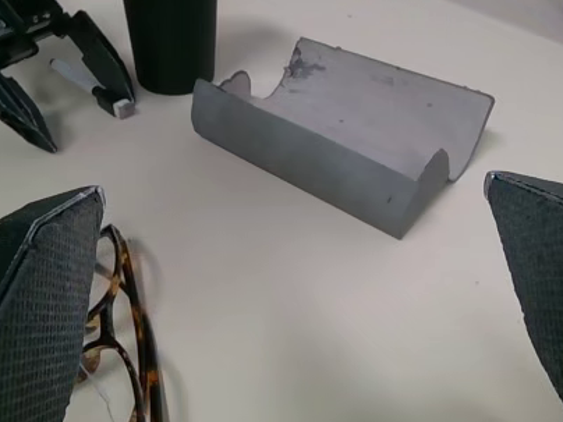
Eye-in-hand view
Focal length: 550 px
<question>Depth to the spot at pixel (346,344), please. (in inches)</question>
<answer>~9.6 in.</answer>
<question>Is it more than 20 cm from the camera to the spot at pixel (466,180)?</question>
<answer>Yes.</answer>
